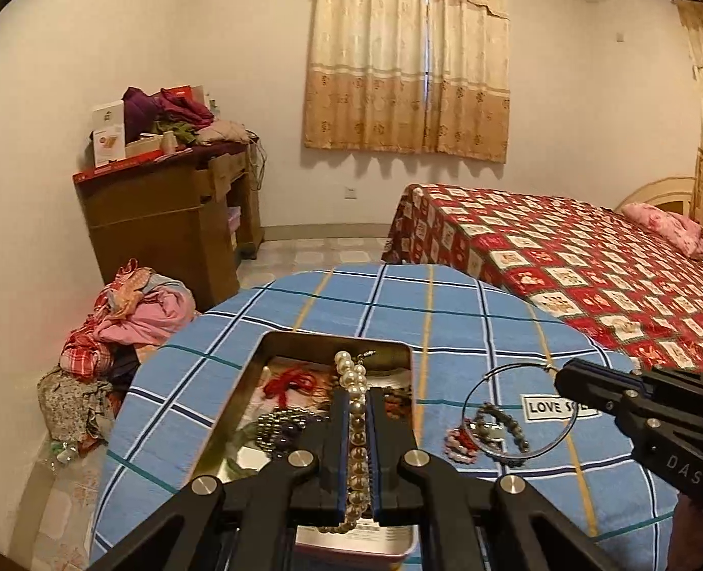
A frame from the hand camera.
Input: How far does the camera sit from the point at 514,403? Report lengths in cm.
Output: 26.8
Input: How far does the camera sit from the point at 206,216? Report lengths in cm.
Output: 109.2
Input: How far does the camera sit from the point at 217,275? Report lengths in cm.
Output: 125.0
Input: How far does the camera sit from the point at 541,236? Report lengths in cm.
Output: 77.2
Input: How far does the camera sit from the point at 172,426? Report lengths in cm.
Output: 22.6
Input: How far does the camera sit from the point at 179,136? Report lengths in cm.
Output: 115.6
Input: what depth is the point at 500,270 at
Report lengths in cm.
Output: 60.9
